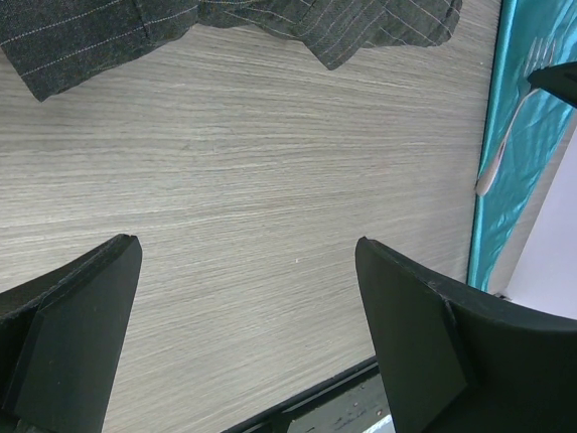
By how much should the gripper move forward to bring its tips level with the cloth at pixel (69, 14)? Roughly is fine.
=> Approx. 6 centimeters
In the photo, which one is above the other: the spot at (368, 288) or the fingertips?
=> The fingertips
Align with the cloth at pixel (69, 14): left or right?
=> Left
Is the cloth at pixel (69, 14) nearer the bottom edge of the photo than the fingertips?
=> No
